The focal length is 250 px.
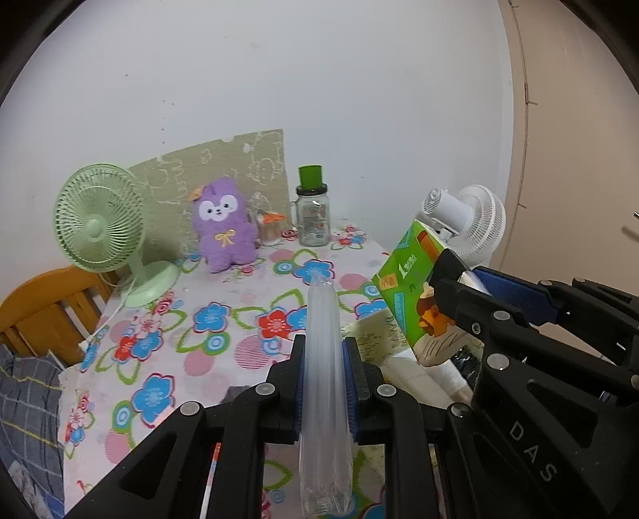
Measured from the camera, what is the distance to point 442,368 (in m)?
0.247

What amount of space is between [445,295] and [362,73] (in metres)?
0.695

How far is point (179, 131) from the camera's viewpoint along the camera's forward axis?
434 millimetres

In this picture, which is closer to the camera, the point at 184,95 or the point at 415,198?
the point at 184,95

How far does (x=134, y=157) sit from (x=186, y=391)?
0.547 m

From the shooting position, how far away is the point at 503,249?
1006mm

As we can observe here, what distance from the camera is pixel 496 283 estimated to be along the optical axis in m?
0.105

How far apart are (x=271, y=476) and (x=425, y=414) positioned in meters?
0.220

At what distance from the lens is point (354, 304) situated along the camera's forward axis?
1.333 ft

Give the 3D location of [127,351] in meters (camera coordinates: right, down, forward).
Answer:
(-0.352, 0.130, 0.327)

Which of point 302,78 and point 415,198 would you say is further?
point 415,198

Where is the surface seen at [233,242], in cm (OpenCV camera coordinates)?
(-19.2, -7.8, 50.3)

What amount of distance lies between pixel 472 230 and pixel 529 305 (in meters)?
0.682

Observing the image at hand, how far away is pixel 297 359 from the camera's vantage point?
96 mm

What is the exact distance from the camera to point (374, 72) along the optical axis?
0.501m

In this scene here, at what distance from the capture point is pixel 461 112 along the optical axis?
0.643m

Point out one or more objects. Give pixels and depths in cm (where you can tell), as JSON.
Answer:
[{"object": "green fan", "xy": [100, 236]}, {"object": "glass jar", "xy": [314, 220]}, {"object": "purple plush toy", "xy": [224, 227], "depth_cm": 49.3}]
